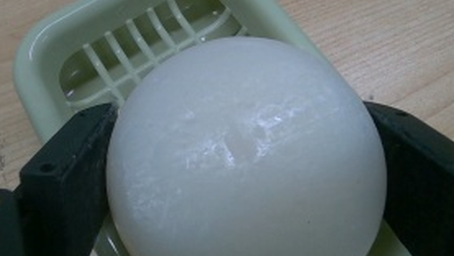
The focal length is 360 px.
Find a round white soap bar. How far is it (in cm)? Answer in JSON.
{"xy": [246, 160], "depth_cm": 6.9}
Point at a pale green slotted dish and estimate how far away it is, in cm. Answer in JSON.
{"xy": [187, 0], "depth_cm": 13.3}
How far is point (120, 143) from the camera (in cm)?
7.9
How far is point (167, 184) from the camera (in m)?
0.070
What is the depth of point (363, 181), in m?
0.073
